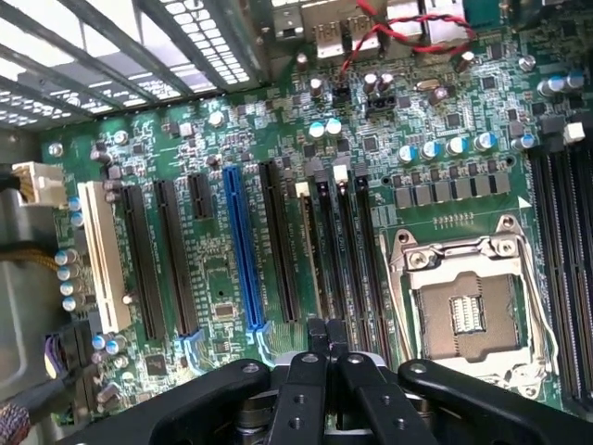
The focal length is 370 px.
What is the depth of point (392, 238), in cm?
20.2
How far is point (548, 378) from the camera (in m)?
0.196
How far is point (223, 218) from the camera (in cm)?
21.1
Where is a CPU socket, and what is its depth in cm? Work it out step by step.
Pixel: (460, 311)
Edge pixels: (399, 323), (541, 304)
Size in the image = √((541 - 399)² + (323 - 304)²) = 143 px
True size ≈ 7.5 cm
Depth = focal length × true size / size in the image = 370 × 7.5 / 143 = 19.4 cm
